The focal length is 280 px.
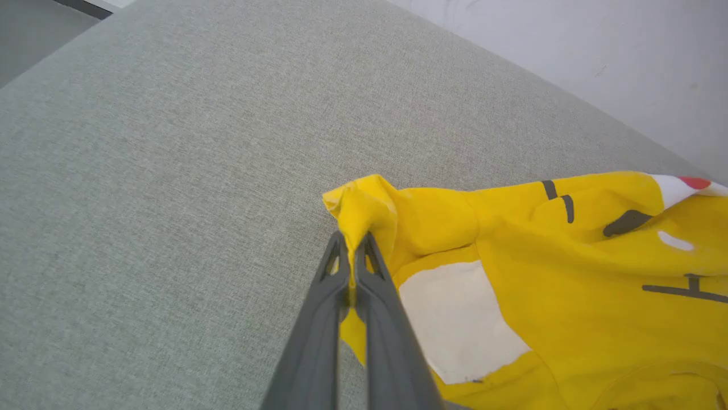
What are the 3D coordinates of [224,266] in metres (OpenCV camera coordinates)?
(-0.075, 0.037, 0.151)

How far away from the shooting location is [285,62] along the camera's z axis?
0.233m

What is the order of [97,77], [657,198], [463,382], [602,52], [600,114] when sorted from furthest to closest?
1. [602,52]
2. [600,114]
3. [97,77]
4. [657,198]
5. [463,382]

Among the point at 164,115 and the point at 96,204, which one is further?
the point at 164,115

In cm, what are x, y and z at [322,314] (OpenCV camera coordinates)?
(-1.0, 2.8, 6.8)

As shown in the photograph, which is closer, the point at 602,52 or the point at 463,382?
the point at 463,382

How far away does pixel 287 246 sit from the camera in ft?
0.526

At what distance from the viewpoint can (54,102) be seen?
0.611ft

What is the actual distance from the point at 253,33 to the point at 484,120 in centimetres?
22.0

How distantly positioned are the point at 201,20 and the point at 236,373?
288 mm

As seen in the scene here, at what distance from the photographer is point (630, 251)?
16.4cm

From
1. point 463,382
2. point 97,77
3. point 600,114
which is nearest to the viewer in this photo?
point 463,382

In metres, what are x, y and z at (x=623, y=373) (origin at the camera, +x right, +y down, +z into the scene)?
(0.139, 0.093, 0.143)

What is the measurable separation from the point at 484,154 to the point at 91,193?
264mm

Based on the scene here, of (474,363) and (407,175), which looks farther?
(407,175)

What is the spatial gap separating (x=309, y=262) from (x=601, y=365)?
167 millimetres

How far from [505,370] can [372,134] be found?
0.544 ft

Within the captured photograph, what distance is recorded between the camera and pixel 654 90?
416mm

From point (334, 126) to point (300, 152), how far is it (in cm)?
3.5

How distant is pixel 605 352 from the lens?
0.488ft

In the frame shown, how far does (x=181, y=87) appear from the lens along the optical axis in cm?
20.2

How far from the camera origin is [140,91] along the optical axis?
0.196 metres

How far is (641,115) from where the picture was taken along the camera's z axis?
1.484 feet
